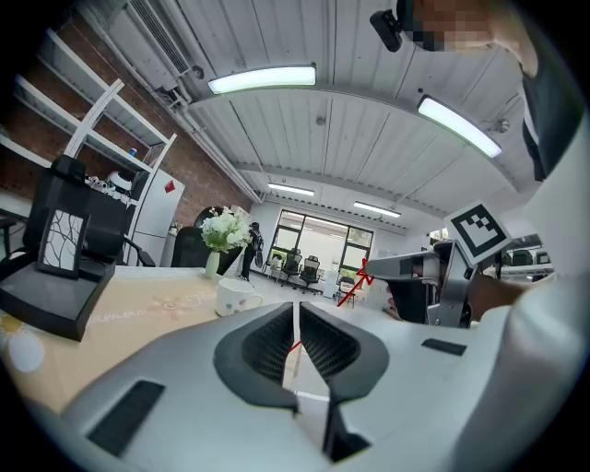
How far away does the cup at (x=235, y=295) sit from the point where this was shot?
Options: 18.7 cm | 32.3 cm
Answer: 32.3 cm
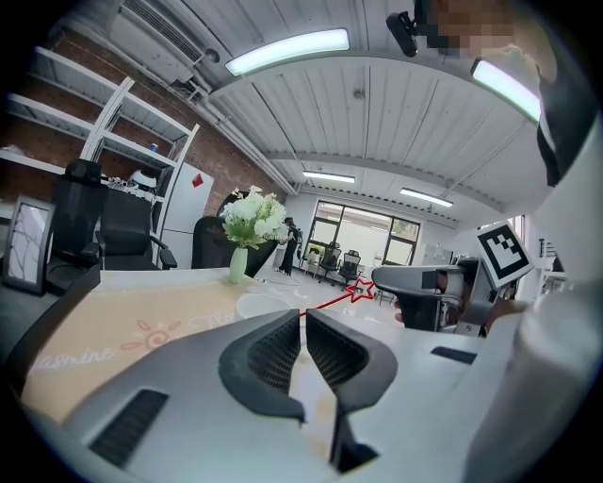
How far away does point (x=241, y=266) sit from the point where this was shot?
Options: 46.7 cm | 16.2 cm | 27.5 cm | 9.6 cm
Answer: 46.7 cm
